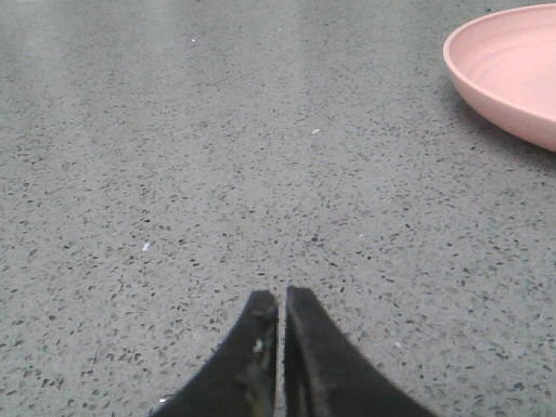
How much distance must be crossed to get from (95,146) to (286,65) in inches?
6.12

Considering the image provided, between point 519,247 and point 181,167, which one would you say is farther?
point 181,167

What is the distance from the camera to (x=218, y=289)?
19.8 centimetres

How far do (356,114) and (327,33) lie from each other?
0.536 ft

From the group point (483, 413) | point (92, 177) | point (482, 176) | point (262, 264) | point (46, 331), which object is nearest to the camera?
point (483, 413)

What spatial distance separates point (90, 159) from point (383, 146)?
0.155m

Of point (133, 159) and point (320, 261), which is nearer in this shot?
point (320, 261)

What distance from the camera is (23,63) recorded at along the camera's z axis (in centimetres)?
43.3

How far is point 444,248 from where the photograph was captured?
20.7cm

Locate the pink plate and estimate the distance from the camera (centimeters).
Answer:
[547, 77], 32.0 centimeters

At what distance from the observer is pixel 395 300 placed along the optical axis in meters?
0.187

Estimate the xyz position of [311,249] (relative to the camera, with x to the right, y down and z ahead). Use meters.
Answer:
(0.013, 0.016, 0.212)

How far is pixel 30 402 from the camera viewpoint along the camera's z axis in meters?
0.163

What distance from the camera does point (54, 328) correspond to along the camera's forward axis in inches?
7.37

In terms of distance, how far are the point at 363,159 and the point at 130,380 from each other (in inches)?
6.09

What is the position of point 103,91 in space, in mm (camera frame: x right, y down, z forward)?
(-121, -81, 370)

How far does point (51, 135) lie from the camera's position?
316 millimetres

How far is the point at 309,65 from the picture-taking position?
1.259 ft
